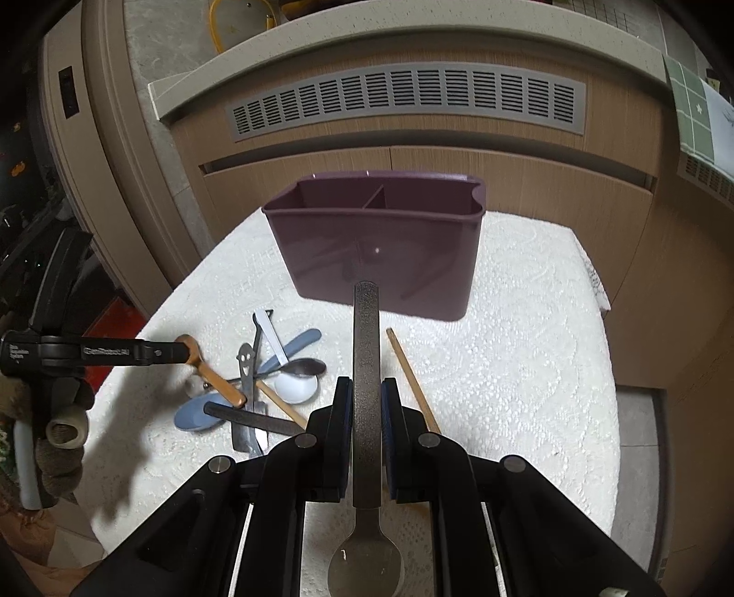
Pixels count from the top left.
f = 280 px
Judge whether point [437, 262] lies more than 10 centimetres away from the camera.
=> Yes.
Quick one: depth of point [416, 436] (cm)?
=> The camera is 8.2 centimetres from point [416, 436].
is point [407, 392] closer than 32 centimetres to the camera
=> Yes.
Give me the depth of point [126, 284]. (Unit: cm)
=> 50.3 centimetres or so.
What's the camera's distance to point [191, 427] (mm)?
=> Approximately 182 millimetres.
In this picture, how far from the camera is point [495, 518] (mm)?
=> Roughly 56 millimetres from the viewpoint.
